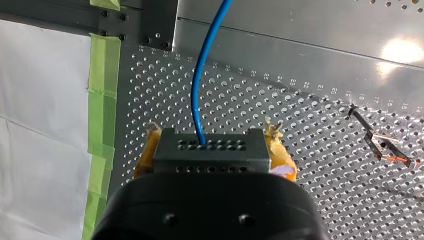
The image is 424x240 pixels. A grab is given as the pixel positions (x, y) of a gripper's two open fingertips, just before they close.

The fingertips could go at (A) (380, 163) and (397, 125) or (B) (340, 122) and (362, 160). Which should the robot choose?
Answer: A

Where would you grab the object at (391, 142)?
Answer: [[366, 156], [403, 136]]

